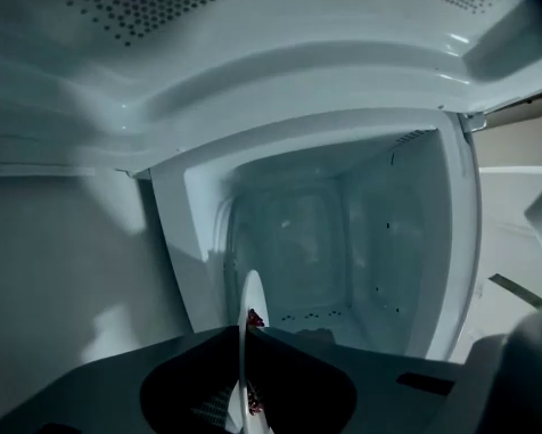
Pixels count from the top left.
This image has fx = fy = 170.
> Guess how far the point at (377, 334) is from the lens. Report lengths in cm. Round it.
22
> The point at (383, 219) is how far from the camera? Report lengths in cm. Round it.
22
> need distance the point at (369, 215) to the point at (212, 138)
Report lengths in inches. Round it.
10
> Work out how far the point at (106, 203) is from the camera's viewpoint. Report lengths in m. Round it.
0.08
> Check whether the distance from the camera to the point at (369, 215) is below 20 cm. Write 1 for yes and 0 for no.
0
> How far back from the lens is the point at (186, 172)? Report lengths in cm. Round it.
10
